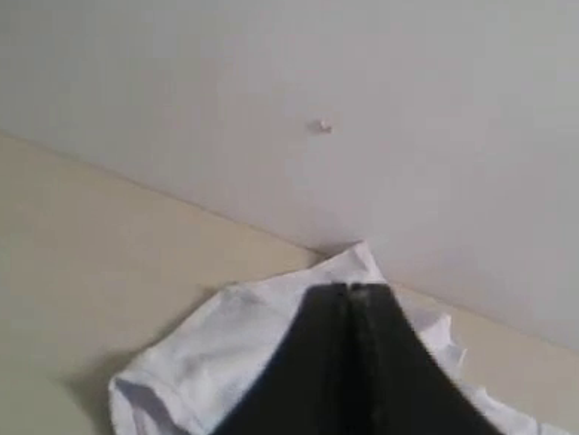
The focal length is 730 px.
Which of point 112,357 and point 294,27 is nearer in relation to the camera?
point 112,357

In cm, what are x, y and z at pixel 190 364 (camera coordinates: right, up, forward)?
(-6.6, -9.9, 51.7)

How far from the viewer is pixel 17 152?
2.160 feet

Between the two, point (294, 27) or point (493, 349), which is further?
point (493, 349)

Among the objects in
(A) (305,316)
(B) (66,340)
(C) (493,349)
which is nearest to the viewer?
(A) (305,316)

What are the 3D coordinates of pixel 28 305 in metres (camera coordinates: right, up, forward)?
(-0.167, -0.055, 0.496)

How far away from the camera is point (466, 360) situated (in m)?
0.700

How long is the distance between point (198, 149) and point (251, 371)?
23.5 cm

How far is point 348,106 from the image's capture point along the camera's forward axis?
2.201ft

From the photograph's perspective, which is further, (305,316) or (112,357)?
(112,357)

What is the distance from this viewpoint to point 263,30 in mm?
630

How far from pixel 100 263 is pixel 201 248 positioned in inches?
4.21

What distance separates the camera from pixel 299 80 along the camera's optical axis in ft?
2.153

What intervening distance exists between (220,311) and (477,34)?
329mm

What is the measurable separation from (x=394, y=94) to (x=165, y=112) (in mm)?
210

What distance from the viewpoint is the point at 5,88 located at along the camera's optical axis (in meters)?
0.648

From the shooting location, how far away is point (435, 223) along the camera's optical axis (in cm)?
74.1

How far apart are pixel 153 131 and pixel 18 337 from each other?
0.852ft

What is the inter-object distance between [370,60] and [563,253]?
307mm

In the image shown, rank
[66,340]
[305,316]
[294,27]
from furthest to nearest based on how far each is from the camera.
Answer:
[294,27], [66,340], [305,316]

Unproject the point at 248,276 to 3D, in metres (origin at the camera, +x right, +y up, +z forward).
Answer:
(-0.035, -0.051, 0.651)

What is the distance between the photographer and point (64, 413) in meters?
0.434

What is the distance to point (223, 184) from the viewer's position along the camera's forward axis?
70.8 centimetres
